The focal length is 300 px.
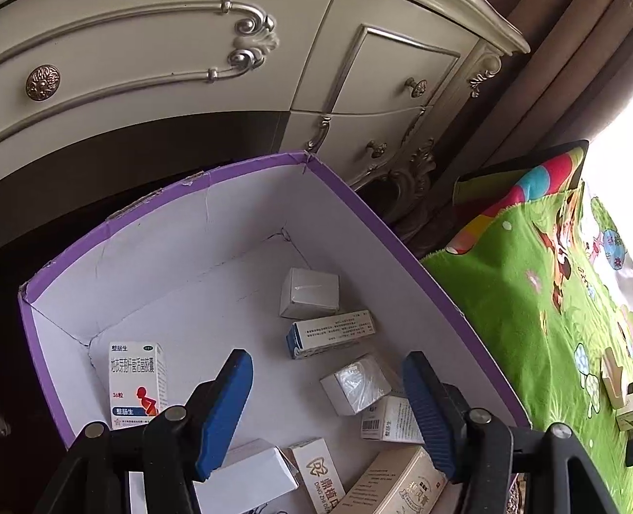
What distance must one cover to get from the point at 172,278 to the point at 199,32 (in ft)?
0.670

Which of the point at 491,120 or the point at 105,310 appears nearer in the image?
the point at 105,310

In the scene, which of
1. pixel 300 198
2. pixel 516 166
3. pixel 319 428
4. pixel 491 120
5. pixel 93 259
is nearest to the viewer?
pixel 93 259

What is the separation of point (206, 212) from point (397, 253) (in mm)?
146

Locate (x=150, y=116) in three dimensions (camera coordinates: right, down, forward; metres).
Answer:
(-0.141, -0.122, 0.207)

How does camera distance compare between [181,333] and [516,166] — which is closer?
[181,333]

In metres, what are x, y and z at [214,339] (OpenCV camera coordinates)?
(-0.089, 0.071, 0.243)

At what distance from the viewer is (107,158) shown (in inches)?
8.47

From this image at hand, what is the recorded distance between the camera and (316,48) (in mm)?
219

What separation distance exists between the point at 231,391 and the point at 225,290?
0.190m

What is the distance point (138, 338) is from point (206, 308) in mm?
70

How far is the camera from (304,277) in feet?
0.846

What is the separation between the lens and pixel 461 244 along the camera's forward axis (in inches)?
9.72

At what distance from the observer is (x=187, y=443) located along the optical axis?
63 millimetres

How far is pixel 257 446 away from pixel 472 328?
18.0 centimetres

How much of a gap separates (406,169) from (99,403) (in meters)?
0.583

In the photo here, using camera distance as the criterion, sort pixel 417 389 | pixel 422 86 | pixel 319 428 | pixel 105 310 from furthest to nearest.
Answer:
1. pixel 422 86
2. pixel 319 428
3. pixel 105 310
4. pixel 417 389

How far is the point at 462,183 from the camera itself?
472 millimetres

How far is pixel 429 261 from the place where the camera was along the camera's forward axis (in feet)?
0.754

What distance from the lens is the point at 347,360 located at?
268mm

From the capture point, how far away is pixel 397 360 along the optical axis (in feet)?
0.867

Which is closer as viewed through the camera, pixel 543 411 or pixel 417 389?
pixel 417 389

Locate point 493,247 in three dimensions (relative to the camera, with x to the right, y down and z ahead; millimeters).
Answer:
(149, -10, 221)
